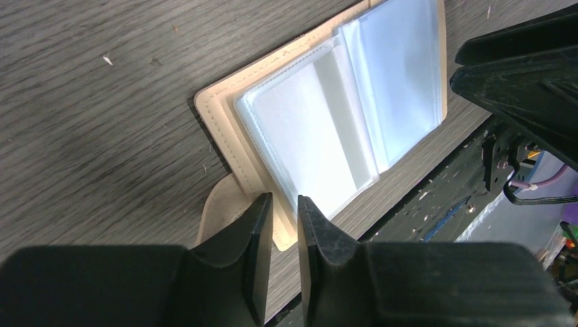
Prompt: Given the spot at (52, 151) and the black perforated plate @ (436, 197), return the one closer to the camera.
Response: the spot at (52, 151)

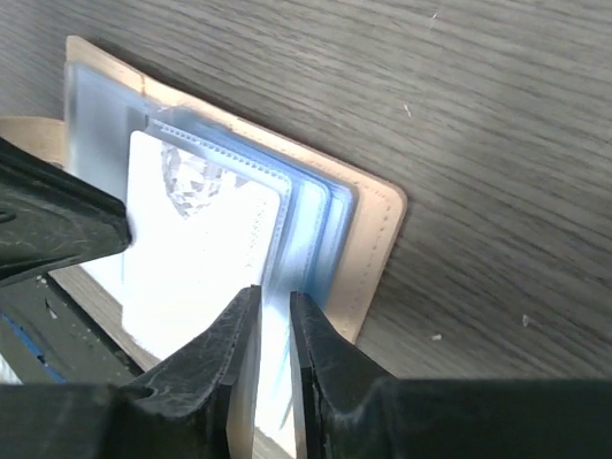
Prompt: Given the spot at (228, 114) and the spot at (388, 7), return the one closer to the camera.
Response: the spot at (388, 7)

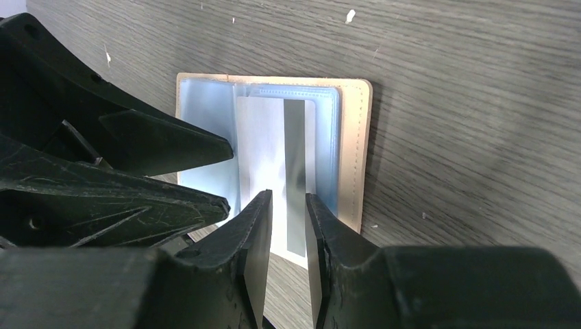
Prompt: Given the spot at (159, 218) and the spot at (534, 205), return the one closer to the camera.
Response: the spot at (534, 205)

